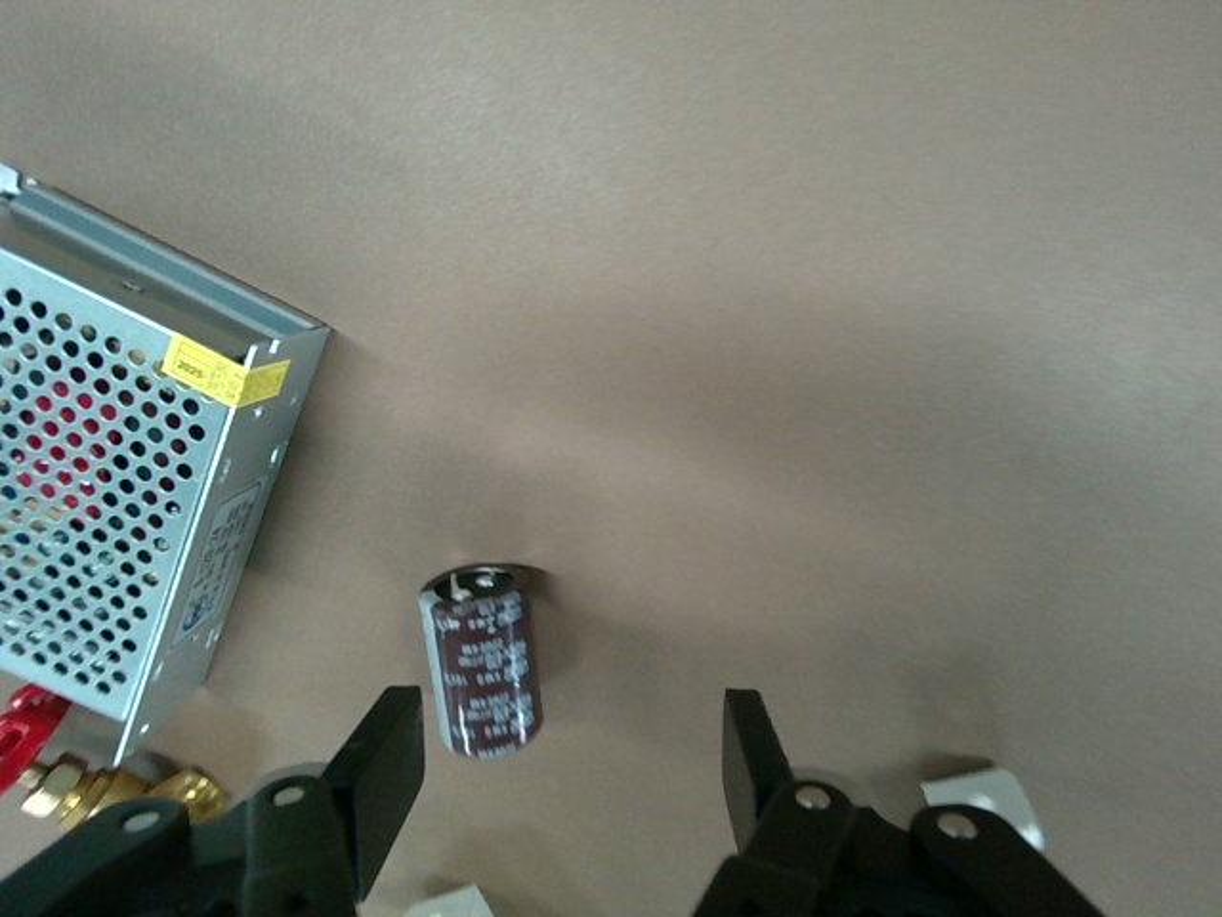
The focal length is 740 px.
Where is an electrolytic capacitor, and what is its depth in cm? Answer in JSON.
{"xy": [478, 610], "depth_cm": 19.2}
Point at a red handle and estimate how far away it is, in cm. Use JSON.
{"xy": [35, 711], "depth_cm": 21.9}
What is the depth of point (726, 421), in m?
0.200
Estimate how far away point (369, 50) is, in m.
0.181
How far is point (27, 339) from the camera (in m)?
0.169
